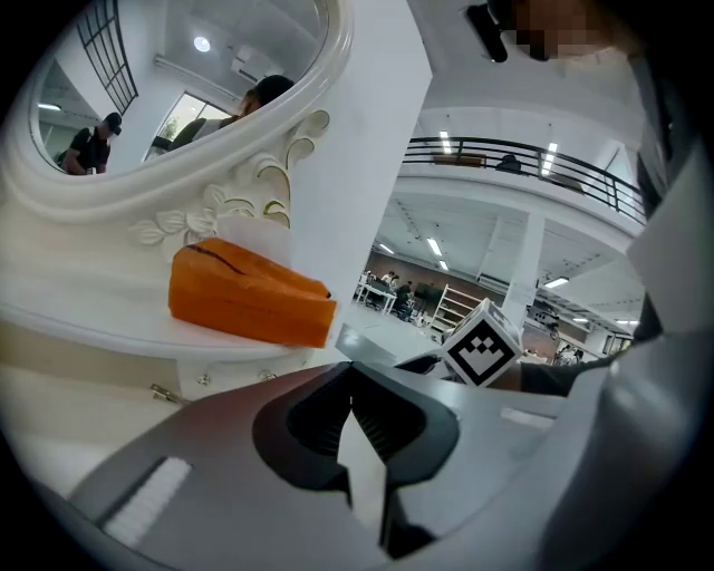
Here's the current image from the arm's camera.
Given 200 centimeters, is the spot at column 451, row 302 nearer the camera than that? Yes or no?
No
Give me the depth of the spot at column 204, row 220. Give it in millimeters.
163 millimeters
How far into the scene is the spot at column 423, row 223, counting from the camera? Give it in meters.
3.568 meters
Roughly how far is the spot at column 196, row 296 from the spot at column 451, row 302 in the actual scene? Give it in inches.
205.2 inches
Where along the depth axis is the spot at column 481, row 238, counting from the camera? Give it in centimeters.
297.9 centimeters
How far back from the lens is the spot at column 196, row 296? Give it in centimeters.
11.2 centimeters
